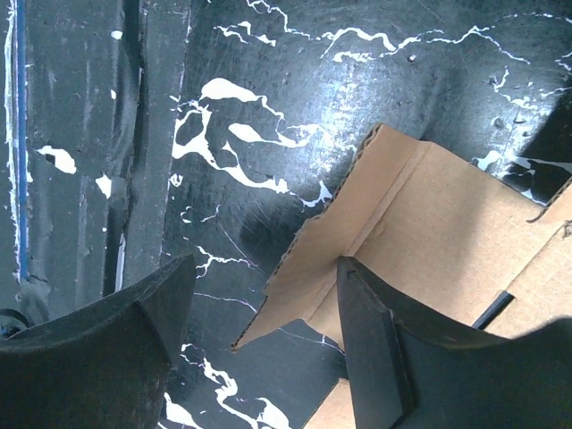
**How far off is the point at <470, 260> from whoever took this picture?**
14.1 centimeters

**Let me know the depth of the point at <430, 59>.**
13.2 centimeters

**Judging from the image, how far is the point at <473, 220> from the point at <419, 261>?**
2.5 centimeters

